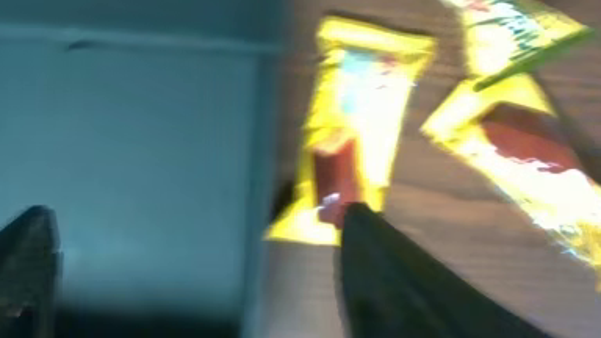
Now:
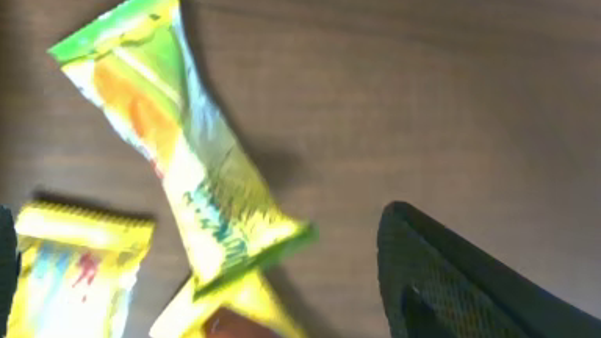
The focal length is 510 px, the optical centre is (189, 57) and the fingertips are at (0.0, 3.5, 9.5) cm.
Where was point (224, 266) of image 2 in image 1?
[513, 54]
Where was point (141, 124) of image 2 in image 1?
out of view
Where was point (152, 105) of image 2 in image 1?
out of view
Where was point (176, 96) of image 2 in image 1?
out of view
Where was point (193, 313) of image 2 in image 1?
[471, 106]
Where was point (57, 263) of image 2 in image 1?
[361, 60]
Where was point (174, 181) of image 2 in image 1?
out of view
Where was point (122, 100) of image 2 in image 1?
out of view
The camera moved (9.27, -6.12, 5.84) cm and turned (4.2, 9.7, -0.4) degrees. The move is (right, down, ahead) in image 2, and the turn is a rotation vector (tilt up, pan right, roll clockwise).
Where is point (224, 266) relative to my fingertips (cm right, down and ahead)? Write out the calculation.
In image 1: (513, 54)
Lens distortion: small
With the camera's turn undone = (513, 54) rotated by (-4.2, -9.7, 0.4) degrees = (403, 92)
Shift in x = 403 - 224 = 179 px
Pixels from centre = 403 - 189 = 214 px
Depth = (focal length * move right - pixels from centre * move ahead) / shift = (510 * 9.27 - 214 * 5.84) / 179 = (4727.7 - 1249.76) / 179 = 3477.94 / 179 = 19.4 cm
Right of the camera = (x - centre x) * depth / focal length = (224 - 189) * 19.4 / 510 = 1.3 cm
Down from the camera = (y - centre y) * depth / focal length = (266 - 57) * 19.4 / 510 = 8.0 cm
From the fingertips = (right, down, depth) - fingertips = (1.3, 8.0, 19.4) - (0.0, 3.5, 9.5) = (1.3, 4.5, 9.9) cm
Would the fingertips close on that exact spot? no
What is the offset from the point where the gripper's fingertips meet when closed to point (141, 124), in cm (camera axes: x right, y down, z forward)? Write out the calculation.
In image 1: out of view, so can't triangulate
Estimated depth ≈ 19.2 cm
Right of the camera = (x - centre x) * depth / focal length = (141 - 189) * 19.2 / 510 = -1.8 cm
Down from the camera = (y - centre y) * depth / focal length = (124 - 57) * 19.2 / 510 = 2.5 cm
From the fingertips = (right, down, depth) - fingertips = (-1.8, 2.5, 19.2) - (0.0, 3.5, 9.5) = (-1.8, -1.0, 9.7) cm
Would the fingertips close on that exact spot? no
